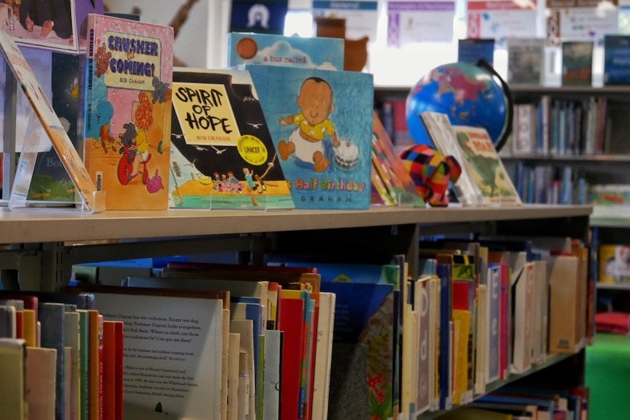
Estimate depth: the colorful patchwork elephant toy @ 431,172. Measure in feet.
9.5 feet
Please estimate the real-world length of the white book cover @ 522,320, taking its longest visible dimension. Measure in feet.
0.8 feet
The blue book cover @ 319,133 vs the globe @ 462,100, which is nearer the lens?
The blue book cover
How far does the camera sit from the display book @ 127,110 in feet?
6.7 feet
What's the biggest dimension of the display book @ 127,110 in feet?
0.9 feet
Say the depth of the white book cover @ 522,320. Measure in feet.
10.4 feet
